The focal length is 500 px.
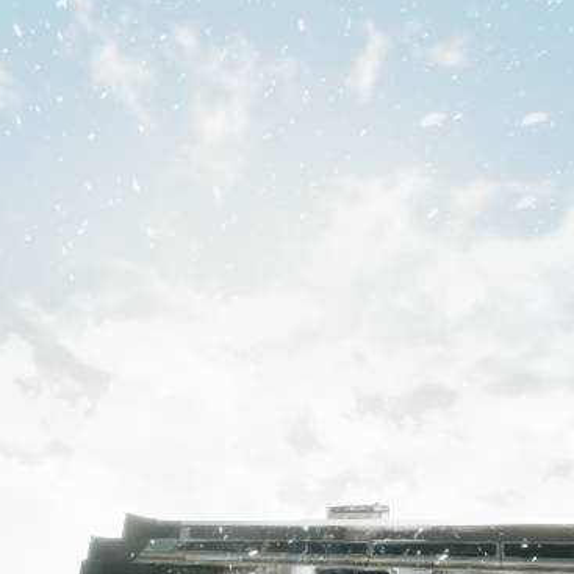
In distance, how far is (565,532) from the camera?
1464 centimetres

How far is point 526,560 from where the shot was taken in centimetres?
1304

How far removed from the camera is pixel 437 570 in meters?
13.4

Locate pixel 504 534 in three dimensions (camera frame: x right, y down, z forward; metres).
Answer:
(6.56, 7.76, 15.09)

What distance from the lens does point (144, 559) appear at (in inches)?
661

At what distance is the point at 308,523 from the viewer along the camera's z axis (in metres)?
18.0

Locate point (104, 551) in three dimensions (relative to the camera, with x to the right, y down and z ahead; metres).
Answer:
(-7.16, 10.45, 17.85)

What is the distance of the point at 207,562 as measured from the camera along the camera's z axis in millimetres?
15848

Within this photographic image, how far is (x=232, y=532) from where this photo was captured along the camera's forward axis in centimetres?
1828

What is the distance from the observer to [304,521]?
18104 mm

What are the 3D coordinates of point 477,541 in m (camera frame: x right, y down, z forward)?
(5.41, 7.52, 14.10)

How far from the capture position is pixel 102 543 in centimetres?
1830
